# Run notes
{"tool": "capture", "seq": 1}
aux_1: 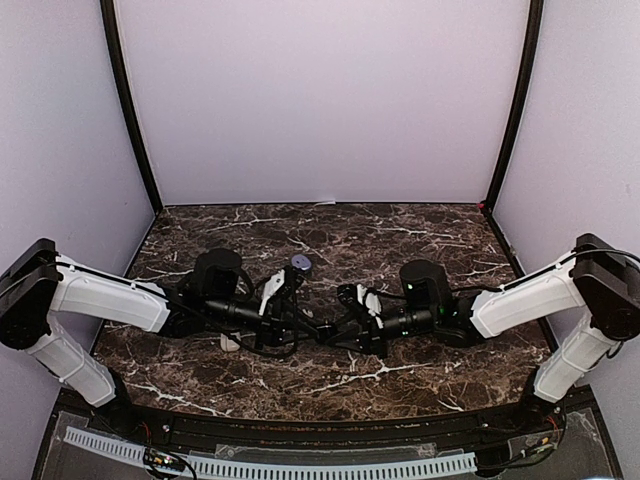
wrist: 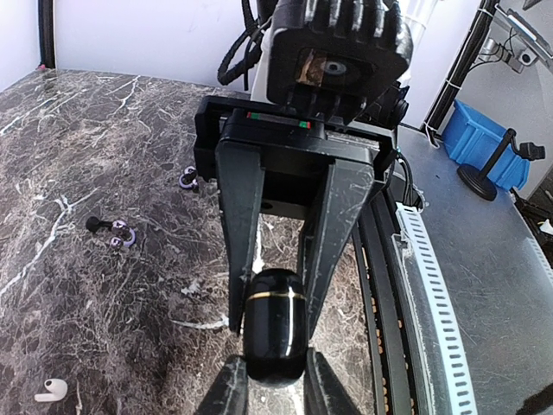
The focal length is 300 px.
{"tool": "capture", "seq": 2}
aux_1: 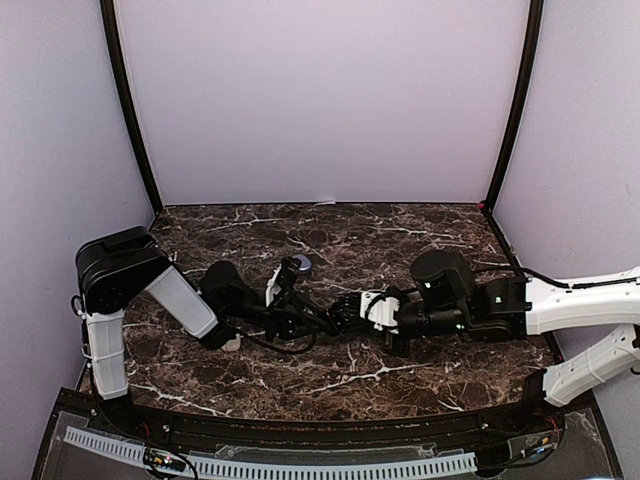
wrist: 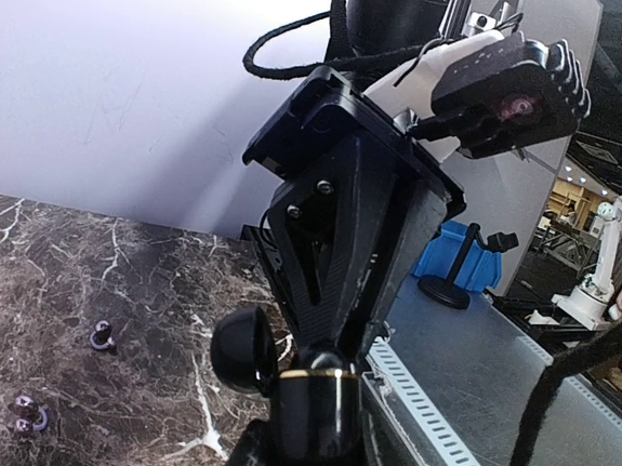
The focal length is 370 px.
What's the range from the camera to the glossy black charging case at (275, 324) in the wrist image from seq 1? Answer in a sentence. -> The z-distance from the camera to the glossy black charging case at (275, 324) in the wrist image from seq 1 is 8.8 cm.
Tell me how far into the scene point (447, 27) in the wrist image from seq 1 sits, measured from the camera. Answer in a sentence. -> The camera is separated from point (447, 27) in the wrist image from seq 1 by 49.6 cm.
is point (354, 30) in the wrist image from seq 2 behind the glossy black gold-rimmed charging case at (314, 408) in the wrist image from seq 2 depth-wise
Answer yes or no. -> yes
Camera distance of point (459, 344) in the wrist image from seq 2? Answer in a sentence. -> Point (459, 344) in the wrist image from seq 2 appears at a camera distance of 51.5 cm.
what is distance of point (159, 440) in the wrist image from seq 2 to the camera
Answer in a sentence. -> Point (159, 440) in the wrist image from seq 2 appears at a camera distance of 22.3 cm.
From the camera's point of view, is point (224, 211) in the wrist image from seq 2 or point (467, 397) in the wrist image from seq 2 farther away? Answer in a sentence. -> Depth comparison of point (467, 397) in the wrist image from seq 2 and point (224, 211) in the wrist image from seq 2: the farther is point (224, 211) in the wrist image from seq 2.
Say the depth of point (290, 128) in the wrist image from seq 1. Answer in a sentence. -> The camera sees point (290, 128) in the wrist image from seq 1 at a depth of 13.1 cm.
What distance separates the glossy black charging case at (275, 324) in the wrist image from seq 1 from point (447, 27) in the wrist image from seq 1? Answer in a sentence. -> Between the glossy black charging case at (275, 324) in the wrist image from seq 1 and point (447, 27) in the wrist image from seq 1, the distance is 72.2 cm.
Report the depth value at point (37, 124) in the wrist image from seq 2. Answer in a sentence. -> The z-distance from the camera to point (37, 124) in the wrist image from seq 2 is 50.8 cm.
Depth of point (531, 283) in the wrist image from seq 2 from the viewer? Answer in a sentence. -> In camera coordinates, point (531, 283) in the wrist image from seq 2 has a depth of 384.4 cm.
